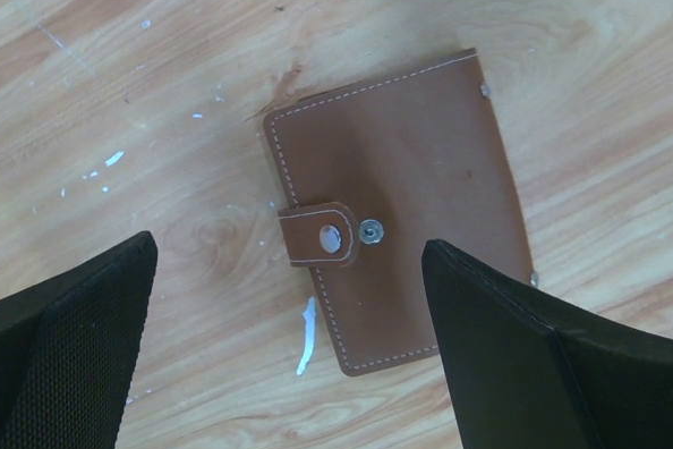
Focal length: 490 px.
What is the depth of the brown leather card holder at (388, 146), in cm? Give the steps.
True size: about 8.4 cm
Edges: (288, 250), (513, 183)
Size in the image = sqrt((513 - 288)^2 + (250 - 183)^2) = 235 px
Distance from the camera = focal length * true size / size in the image = 490 * 8.4 / 235 = 17.5 cm
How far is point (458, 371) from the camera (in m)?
0.120
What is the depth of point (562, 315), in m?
0.089
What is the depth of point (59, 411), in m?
0.090
